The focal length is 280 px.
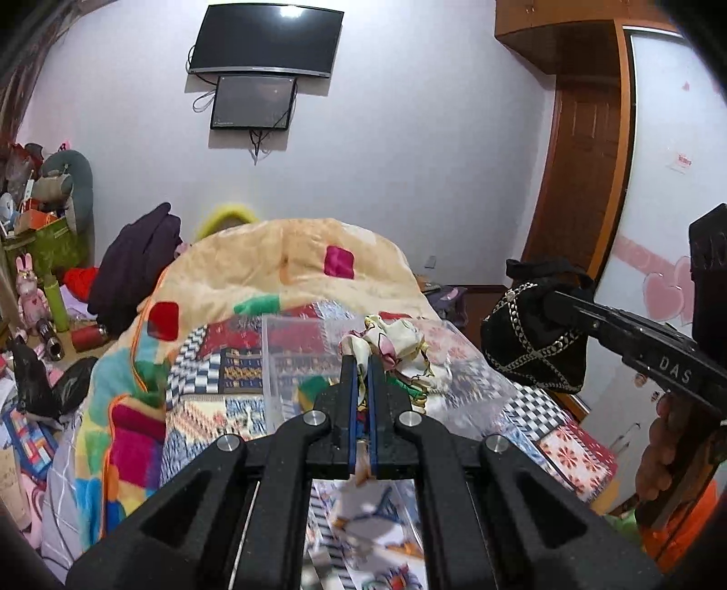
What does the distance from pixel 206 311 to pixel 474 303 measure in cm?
188.7

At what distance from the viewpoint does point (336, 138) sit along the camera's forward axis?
1.307 m

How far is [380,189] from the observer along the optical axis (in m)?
1.529

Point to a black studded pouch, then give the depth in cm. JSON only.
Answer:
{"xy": [534, 341], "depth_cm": 14.9}

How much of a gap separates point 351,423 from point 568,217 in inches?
86.26

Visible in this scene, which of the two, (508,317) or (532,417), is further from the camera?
(532,417)

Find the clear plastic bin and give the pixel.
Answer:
(314,359)

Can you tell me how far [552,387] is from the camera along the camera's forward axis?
15.1cm

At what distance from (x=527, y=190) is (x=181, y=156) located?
2.402m

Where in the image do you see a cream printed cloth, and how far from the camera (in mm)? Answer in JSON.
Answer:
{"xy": [400, 345], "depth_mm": 138}

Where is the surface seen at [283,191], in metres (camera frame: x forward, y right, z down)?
(1.364, -0.424, -0.536)

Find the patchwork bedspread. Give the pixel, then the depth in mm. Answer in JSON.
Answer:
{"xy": [568, 445], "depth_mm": 272}

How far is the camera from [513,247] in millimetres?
2117

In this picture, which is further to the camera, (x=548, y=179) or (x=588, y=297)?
(x=548, y=179)

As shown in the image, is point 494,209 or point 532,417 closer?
point 532,417

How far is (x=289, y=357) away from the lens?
0.347 metres

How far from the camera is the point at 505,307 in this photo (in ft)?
0.543

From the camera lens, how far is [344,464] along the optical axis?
66mm

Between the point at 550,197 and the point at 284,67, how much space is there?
6.568 feet

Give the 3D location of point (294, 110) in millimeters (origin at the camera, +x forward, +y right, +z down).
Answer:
(1165, -352, -927)

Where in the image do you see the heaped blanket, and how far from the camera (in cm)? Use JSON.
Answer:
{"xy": [282, 263], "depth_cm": 66.7}

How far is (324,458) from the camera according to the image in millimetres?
67
